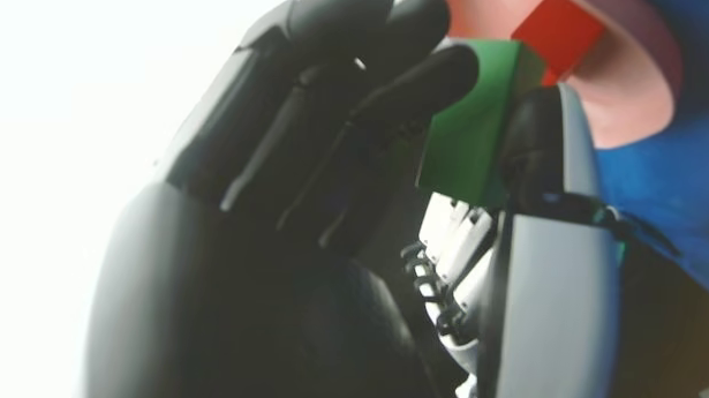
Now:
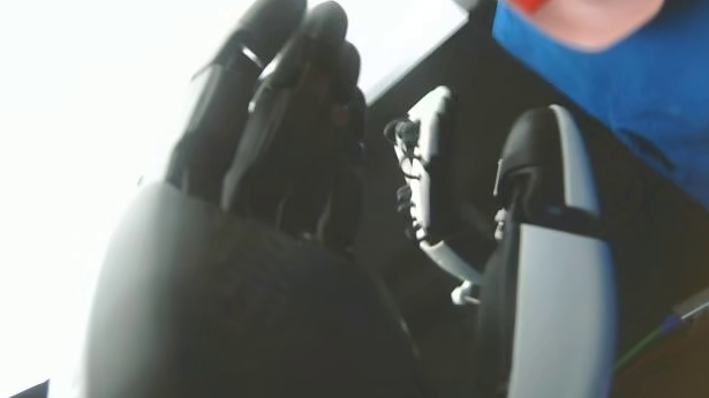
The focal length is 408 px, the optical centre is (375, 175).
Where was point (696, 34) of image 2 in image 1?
[701, 138]
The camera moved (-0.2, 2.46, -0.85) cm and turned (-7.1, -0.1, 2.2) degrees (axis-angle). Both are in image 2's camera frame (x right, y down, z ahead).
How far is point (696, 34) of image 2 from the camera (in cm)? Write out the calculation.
Match in image 1: (701, 138)
Lens distortion: too large to triangulate
Estimated depth ≈ 20.1 cm
